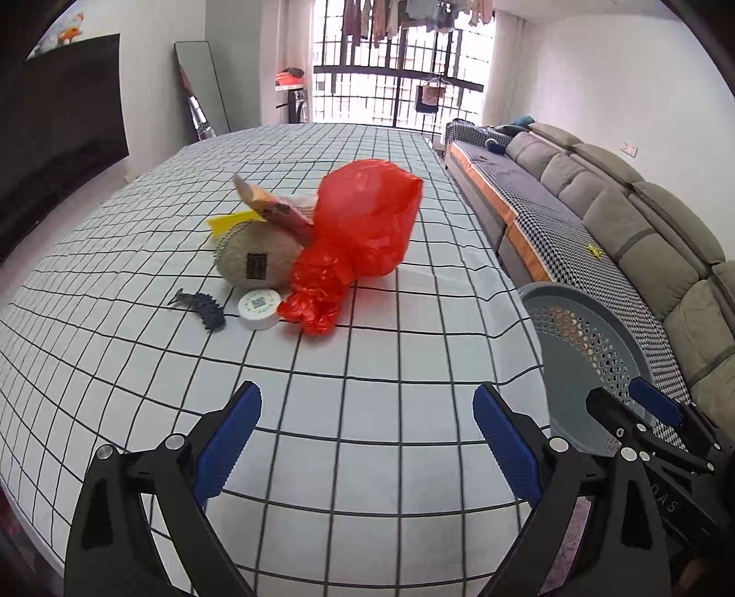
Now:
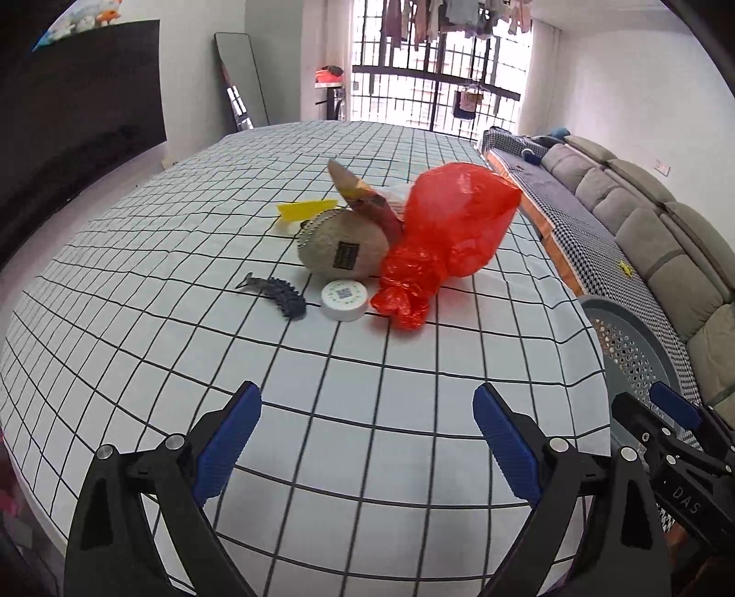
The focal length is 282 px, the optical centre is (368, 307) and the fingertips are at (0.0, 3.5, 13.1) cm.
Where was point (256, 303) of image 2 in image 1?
[184, 317]
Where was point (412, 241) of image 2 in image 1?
[319, 245]
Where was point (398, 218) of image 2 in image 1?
[310, 223]
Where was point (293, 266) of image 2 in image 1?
[220, 279]
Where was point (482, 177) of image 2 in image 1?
[387, 172]
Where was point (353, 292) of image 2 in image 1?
[267, 301]
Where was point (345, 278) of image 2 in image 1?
[261, 288]
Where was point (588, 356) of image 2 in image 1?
[523, 350]
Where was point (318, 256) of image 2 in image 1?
[231, 269]
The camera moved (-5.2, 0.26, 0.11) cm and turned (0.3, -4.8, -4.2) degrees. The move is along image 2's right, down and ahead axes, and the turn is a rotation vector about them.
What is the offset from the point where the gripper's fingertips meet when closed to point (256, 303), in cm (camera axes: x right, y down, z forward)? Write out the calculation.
In image 1: (184, 317)
Lens distortion: too large to triangulate
Depth by eye: about 22.9 cm
Right of the camera: about -9.6 cm
Down from the camera: about -0.3 cm
Offset = (right, down, depth) - fingertips = (-9.6, -0.3, 22.9) - (0.0, 3.5, 13.1) = (-9.6, -3.8, 9.8) cm
If I closed now, would that point be between the fingertips? no
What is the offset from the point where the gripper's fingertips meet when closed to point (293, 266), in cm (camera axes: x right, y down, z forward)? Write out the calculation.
In image 1: (220, 279)
Lens distortion: too large to triangulate
Depth by eye: about 26.6 cm
Right of the camera: about -7.3 cm
Down from the camera: about -4.0 cm
Offset = (right, down, depth) - fingertips = (-7.3, -4.0, 26.6) - (0.0, 3.5, 13.1) = (-7.3, -7.5, 13.5) cm
If I closed now, would that point be between the fingertips? no
